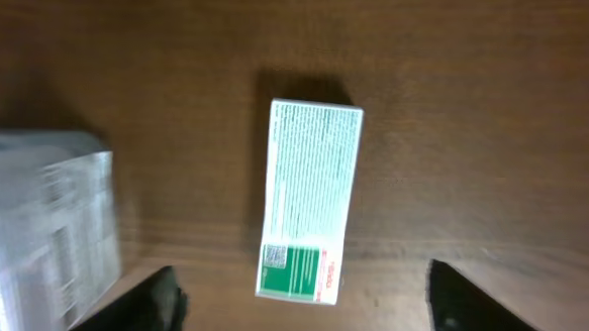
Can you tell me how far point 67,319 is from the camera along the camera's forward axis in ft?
0.571

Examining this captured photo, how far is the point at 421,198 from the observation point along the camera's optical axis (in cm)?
21.5

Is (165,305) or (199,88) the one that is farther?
(199,88)

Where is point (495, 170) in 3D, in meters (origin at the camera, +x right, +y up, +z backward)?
(0.129, -0.003, -0.210)

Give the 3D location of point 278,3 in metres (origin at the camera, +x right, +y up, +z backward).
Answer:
(-0.010, 0.098, -0.196)

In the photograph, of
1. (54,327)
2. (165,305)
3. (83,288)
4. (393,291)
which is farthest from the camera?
(393,291)

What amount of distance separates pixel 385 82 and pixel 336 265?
0.116 metres

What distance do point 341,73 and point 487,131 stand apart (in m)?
0.098

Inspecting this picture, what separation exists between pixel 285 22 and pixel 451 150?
0.131 meters

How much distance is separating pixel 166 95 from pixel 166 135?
2.6 cm

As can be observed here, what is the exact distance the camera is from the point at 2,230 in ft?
0.448

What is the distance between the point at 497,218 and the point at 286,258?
14.1 centimetres

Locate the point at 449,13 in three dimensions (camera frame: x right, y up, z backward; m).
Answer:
(0.091, 0.090, -0.194)

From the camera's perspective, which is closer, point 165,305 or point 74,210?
point 165,305

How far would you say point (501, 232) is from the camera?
218 millimetres

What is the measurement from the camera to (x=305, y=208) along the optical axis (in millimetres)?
193

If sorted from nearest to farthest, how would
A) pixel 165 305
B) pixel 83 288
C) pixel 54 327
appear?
1. pixel 165 305
2. pixel 54 327
3. pixel 83 288

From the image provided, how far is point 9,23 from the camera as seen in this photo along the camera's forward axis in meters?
0.203

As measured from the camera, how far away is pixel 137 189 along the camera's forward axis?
0.222 metres

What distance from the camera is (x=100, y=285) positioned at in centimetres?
20.6

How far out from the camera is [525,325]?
62 millimetres

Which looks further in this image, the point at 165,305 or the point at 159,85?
the point at 159,85

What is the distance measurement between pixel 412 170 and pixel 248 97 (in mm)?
115
